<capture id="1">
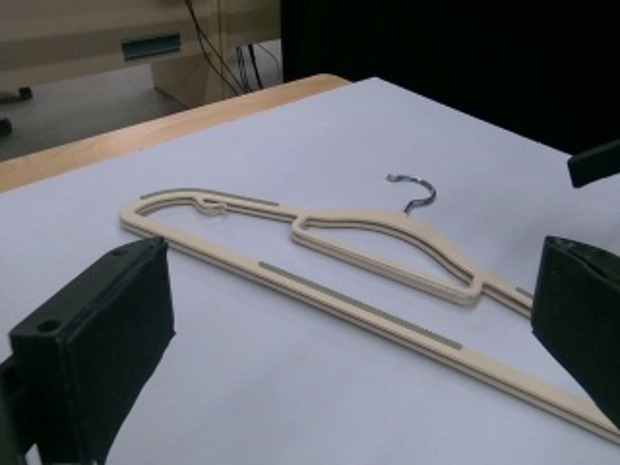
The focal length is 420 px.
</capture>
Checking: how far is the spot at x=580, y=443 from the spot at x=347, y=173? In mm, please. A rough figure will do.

Roughly 295 mm

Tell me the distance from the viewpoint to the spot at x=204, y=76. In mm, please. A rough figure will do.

Roughly 1737 mm

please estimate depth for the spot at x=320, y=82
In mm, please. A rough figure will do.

Roughly 693 mm

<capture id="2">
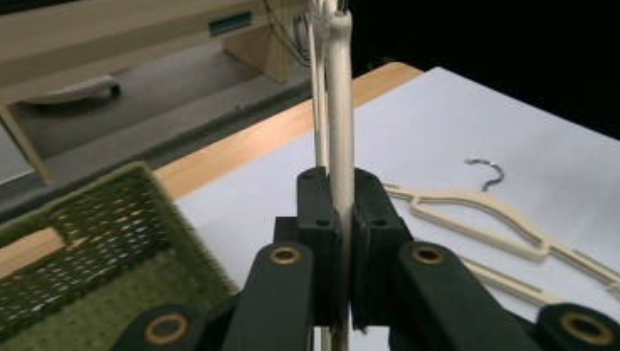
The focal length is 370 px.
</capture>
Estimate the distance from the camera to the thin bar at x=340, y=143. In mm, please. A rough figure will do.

Roughly 88 mm

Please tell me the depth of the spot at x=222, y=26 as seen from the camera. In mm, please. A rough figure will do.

Roughly 1528 mm

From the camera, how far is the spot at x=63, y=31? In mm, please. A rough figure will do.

Roughly 1156 mm

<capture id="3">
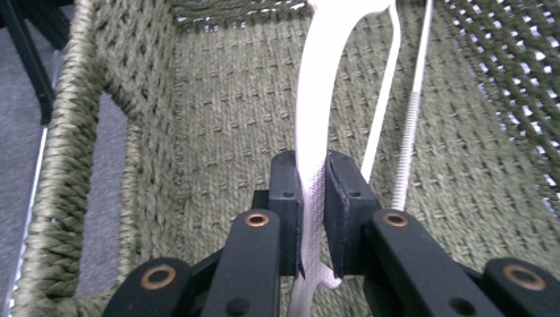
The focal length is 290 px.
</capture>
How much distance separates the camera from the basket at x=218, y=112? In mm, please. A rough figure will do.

Roughly 226 mm

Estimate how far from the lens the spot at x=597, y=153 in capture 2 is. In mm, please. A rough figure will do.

Roughly 560 mm

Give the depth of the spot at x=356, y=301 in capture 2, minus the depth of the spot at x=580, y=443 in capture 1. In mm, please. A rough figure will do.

-149 mm

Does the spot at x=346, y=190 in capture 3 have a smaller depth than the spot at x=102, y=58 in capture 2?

Yes

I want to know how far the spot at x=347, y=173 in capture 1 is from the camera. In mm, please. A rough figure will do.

Roughly 440 mm

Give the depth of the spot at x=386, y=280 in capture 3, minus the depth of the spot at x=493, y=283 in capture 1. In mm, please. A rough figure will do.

-245 mm

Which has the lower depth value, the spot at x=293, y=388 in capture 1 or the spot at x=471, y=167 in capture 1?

The spot at x=293, y=388 in capture 1

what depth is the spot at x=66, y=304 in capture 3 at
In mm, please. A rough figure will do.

Roughly 75 mm

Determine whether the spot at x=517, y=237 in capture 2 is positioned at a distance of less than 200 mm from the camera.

No

